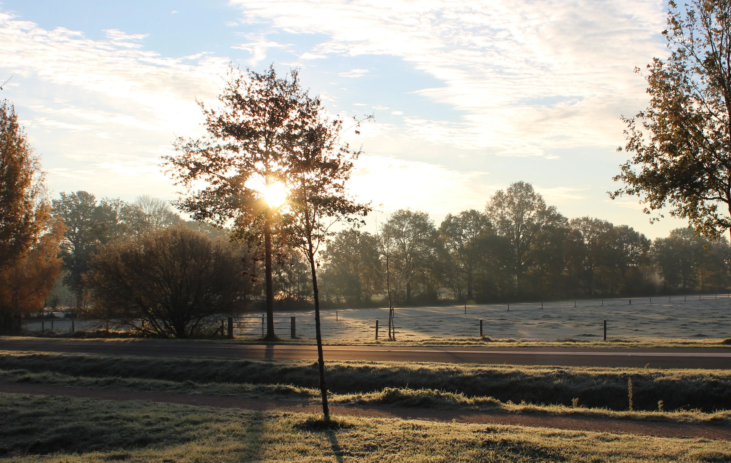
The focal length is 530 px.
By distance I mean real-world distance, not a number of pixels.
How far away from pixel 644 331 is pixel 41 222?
4175cm

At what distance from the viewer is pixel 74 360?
19.1 m

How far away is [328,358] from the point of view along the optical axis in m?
18.0

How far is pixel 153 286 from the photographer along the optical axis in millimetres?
31000

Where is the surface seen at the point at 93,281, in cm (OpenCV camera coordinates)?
(-1610, 294, 3145)

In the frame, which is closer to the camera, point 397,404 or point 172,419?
point 172,419

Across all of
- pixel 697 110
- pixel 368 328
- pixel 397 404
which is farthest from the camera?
pixel 368 328

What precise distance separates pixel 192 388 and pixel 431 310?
2238 inches

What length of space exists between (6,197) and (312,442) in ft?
121

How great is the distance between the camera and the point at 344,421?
345 inches

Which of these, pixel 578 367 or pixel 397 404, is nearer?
pixel 397 404

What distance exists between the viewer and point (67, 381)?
14.6 meters

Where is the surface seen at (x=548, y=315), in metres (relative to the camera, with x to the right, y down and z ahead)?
(17.60, 8.09, 51.19)

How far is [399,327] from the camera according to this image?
42062mm

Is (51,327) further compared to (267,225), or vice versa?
(51,327)

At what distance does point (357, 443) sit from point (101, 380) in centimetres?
1006

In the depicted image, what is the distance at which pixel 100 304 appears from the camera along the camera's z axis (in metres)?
31.1

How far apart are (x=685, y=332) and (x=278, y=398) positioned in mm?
27650

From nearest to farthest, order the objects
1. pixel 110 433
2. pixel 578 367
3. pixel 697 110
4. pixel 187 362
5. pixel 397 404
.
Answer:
pixel 110 433
pixel 397 404
pixel 578 367
pixel 187 362
pixel 697 110

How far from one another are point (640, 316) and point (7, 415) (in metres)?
48.2

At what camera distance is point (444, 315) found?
55.9 metres

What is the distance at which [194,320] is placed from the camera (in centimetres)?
3216

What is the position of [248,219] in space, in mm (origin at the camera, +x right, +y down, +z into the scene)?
(-5509, -572, 24938)
